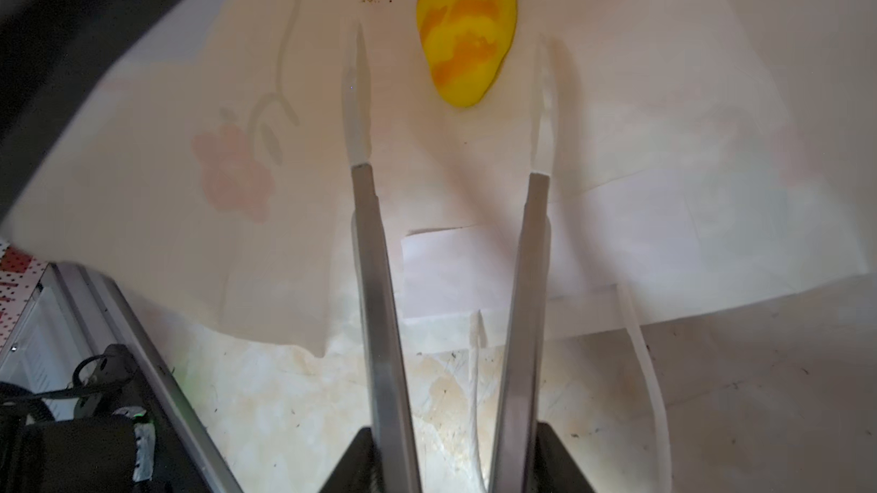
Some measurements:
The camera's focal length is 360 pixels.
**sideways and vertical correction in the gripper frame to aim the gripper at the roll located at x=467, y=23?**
right: 1.2 centimeters / up: 9.9 centimeters

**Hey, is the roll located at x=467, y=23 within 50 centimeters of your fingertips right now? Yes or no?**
yes

